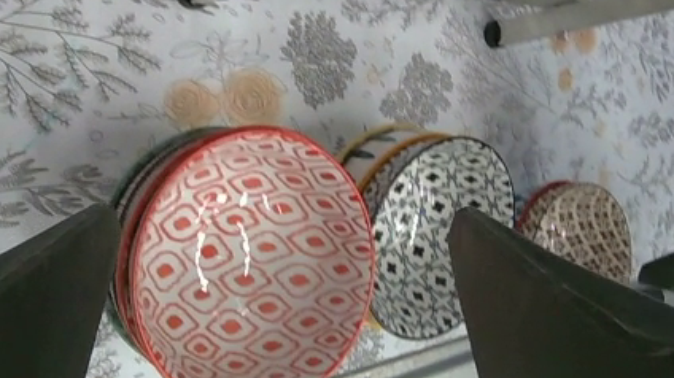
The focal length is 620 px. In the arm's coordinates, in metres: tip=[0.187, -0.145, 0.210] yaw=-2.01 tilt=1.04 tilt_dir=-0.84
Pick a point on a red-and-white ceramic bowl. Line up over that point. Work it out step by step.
Red-and-white ceramic bowl: at (251, 259)
Going straight down, the gripper lands at: (130, 191)
Gap right in the image ≈ 0.074 m
Gap up in the image ≈ -0.037 m
Image right, in the arm's axes = (cos(yaw), sin(yaw)) = (cos(-2.01), sin(-2.01)) = (-0.425, -0.905)
Image up, in the arm's axes = (-sin(yaw), cos(yaw)) = (0.905, -0.425)
Move = gap right × image right + gap up × image up = 0.074 × (-0.425, -0.905) + (-0.037) × (0.905, -0.425) = (-0.065, -0.051) m
New position = tip + move = (0.187, -0.145) + (-0.065, -0.051) = (0.122, -0.196) m
Length of the move = √((-0.065)² + (-0.051)²) = 0.083 m
Lined up to begin with (within 0.02 m)? 0.083 ≥ 0.02, so no
